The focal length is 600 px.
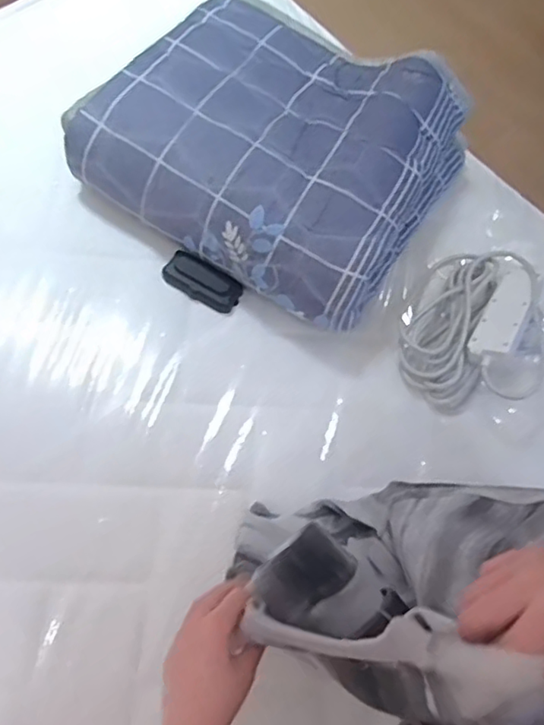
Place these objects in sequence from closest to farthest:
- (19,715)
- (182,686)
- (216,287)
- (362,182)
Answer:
(182,686)
(19,715)
(362,182)
(216,287)

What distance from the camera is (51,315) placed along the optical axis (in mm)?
793

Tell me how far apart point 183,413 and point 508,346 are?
1.397 ft

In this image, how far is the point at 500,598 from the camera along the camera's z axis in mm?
323

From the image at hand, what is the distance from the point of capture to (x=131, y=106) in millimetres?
793

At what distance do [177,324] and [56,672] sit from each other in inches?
16.88

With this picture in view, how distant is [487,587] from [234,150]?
0.610 metres

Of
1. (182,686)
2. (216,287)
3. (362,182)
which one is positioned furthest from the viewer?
(216,287)

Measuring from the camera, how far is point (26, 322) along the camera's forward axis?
78.5 centimetres

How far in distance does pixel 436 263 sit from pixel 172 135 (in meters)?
0.425

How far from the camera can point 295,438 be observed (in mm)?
768

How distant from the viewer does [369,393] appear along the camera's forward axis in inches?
30.96

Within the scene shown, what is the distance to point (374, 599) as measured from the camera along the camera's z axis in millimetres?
486

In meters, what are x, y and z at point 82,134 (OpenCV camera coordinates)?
(-0.252, -0.303, 0.791)

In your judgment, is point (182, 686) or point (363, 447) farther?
point (363, 447)

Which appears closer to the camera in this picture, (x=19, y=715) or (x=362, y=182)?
(x=19, y=715)

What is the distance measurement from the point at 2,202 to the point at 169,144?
0.274 meters

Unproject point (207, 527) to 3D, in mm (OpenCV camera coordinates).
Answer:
(-77, 198, 721)

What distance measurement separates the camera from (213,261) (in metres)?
0.797

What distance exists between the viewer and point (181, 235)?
31.57 inches

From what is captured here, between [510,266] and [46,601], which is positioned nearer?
[46,601]

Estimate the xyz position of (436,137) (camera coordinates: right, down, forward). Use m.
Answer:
(0.228, -0.312, 0.818)

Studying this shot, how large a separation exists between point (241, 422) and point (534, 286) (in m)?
0.448
